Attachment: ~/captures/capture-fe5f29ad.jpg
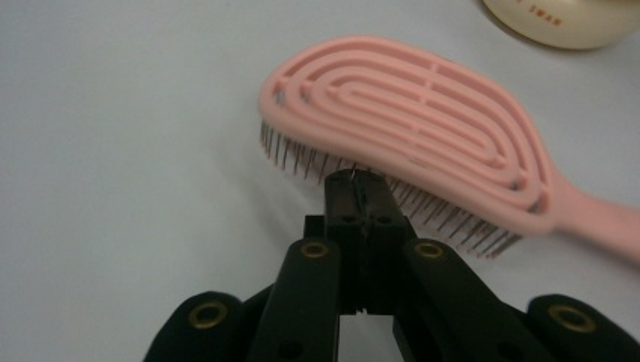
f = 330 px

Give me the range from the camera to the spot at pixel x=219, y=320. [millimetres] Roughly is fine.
55 millimeters

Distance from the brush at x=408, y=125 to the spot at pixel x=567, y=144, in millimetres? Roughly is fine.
110 millimeters

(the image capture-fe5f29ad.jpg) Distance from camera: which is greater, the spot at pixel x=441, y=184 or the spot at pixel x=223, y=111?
the spot at pixel x=223, y=111

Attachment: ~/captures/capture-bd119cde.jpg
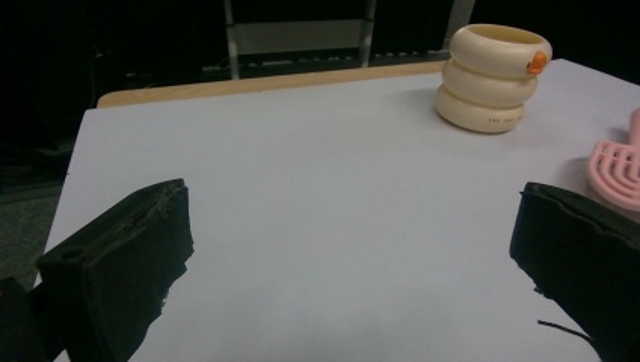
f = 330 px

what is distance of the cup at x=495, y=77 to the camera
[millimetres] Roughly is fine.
338 millimeters

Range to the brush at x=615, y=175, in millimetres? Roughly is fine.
293 millimeters

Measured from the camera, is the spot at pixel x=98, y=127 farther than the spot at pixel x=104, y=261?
yep

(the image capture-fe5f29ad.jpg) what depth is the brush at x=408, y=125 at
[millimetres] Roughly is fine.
108 millimeters

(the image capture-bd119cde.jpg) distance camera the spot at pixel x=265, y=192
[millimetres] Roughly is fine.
276 millimeters

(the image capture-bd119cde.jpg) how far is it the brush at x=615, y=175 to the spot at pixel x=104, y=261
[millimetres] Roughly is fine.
384 millimeters

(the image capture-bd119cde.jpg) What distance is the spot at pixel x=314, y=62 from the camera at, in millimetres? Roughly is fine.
2000 millimeters

